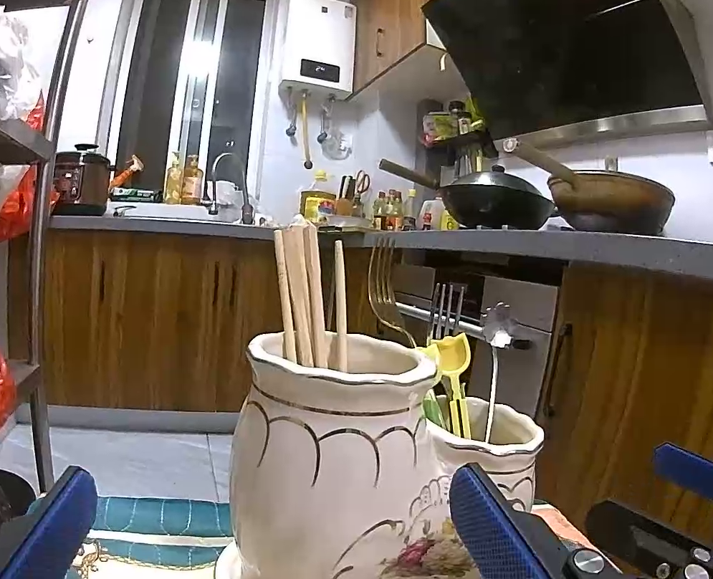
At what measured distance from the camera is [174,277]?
1.438 metres

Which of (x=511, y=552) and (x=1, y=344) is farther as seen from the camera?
(x=1, y=344)

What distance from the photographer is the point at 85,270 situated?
131.3 cm

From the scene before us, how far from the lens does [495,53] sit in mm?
1286

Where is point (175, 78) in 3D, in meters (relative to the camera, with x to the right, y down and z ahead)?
(-0.873, -1.138, 1.987)

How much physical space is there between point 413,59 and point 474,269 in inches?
42.61

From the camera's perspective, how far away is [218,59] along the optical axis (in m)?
2.065

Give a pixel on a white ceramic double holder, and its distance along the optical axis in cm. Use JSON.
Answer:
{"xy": [332, 489], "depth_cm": 15.6}

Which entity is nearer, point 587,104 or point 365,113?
point 587,104

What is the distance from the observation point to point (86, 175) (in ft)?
4.535

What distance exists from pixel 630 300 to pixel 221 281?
1.295 m

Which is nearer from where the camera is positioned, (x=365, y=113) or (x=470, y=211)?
(x=470, y=211)

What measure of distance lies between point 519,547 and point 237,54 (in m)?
2.509

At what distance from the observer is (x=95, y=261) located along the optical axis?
1.325 metres

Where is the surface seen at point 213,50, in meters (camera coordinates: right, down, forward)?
(-0.688, -1.315, 2.047)

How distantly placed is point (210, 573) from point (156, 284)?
1360mm

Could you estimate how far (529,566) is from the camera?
0.237 ft

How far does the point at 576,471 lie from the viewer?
583 millimetres
